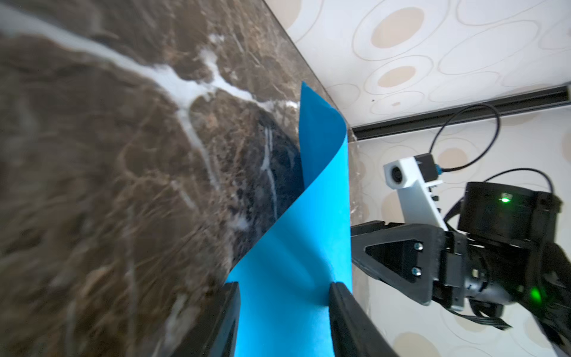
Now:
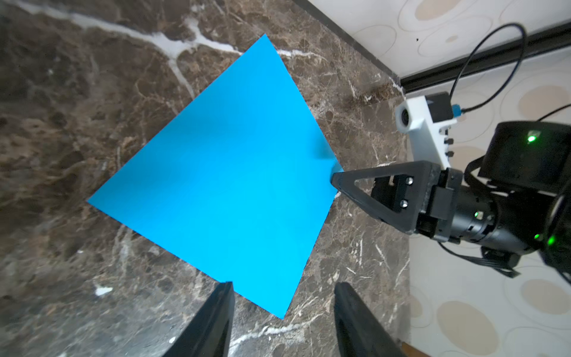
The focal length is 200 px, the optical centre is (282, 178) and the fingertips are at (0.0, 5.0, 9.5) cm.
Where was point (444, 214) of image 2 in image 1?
[457, 282]
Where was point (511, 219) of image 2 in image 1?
[499, 274]
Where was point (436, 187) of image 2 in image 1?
[446, 253]
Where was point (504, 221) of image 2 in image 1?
[494, 277]
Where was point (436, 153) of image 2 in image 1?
[432, 214]
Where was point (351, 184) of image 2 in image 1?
[361, 252]
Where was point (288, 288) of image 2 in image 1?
out of view
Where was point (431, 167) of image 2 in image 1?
[437, 231]
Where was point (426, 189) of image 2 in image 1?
[436, 255]
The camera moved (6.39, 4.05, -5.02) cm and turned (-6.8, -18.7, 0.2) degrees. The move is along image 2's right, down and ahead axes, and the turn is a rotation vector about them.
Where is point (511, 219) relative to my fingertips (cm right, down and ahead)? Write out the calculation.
Match in image 1: (499, 274)
Lens distortion: small
Without the rotation = (499, 274) rotated by (6.8, 18.7, -0.2) degrees = (701, 294)
Shift in x = 701 - 511 = 190 px
Pixels from centre = 701 - 282 = 419 px
Depth = (focal length * move right - pixels from centre * move ahead) / shift = (200 * 6.39 - 419 * (-5.02)) / 190 = (1278 - (-2103.38)) / 190 = 3381.38 / 190 = 17.8 cm
Right of the camera ~ 20.4 cm
Down from the camera ~ 3.4 cm
Offset = (right, down, depth) - fingertips = (20.4, 3.4, 17.8) - (0.0, 5.0, 9.5) = (20.4, -1.6, 8.3) cm
Between the fingers? no
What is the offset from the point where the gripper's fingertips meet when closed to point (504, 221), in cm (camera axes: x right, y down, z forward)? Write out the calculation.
Match in image 1: (494, 277)
Lens distortion: small
Without the rotation = (494, 277) rotated by (6.8, 18.7, -0.2) degrees = (688, 297)
Shift in x = 688 - 504 = 184 px
Pixels from centre = 688 - 282 = 406 px
Depth = (focal length * move right - pixels from centre * move ahead) / shift = (200 * 6.39 - 406 * (-5.02)) / 184 = (1278 - (-2038.12)) / 184 = 3316.12 / 184 = 18.0 cm
Right of the camera ~ 20.0 cm
Down from the camera ~ 3.7 cm
Offset = (right, down, depth) - fingertips = (20.0, 3.7, 18.0) - (0.0, 5.0, 9.5) = (20.0, -1.3, 8.5) cm
Between the fingers? no
